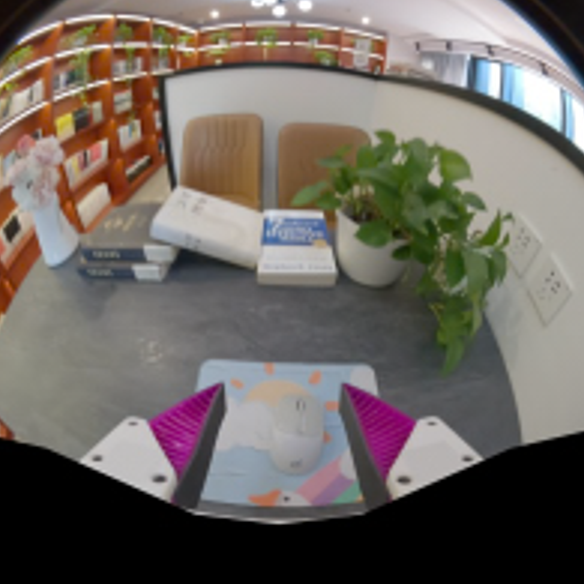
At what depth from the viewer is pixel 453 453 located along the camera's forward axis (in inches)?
2.62

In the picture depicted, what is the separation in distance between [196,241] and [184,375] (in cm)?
23.4

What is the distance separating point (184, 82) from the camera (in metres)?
0.933

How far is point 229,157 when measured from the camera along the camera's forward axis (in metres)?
1.157

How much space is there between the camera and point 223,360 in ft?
1.188

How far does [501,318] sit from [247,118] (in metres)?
1.262

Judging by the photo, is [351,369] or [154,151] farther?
[154,151]

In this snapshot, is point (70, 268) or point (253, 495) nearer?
point (253, 495)

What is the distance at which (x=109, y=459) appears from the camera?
0.059 metres

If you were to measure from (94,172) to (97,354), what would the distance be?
216.1cm

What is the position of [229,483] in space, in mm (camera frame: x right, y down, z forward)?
(-72, 232, 245)

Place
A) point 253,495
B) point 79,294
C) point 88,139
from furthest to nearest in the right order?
point 88,139, point 79,294, point 253,495

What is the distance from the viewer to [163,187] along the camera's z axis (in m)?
2.442

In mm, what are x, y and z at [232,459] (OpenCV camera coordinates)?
(-71, 207, 267)

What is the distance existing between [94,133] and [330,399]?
9.008ft

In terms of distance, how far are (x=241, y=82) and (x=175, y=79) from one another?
0.367 m

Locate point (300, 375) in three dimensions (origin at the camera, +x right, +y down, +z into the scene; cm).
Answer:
(1.3, 11.8, 35.6)

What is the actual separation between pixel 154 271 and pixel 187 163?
947mm

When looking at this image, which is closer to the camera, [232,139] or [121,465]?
[121,465]

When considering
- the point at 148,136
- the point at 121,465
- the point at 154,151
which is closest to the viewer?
the point at 121,465

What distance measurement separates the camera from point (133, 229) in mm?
465

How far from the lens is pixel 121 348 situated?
355 mm

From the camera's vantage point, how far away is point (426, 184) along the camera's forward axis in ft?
1.067
